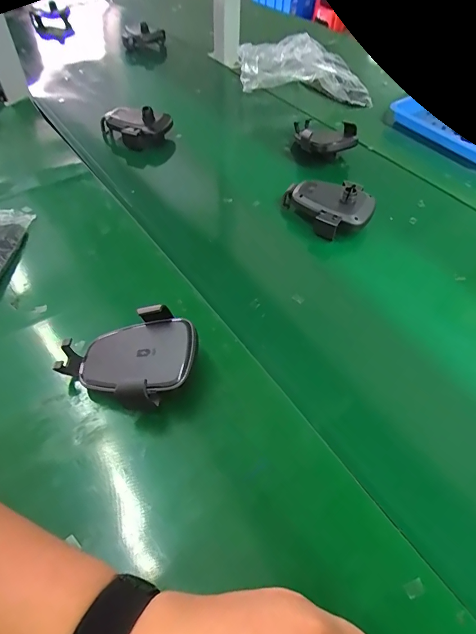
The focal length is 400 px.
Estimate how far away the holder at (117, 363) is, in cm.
34.0
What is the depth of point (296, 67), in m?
0.741
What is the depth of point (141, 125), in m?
0.640
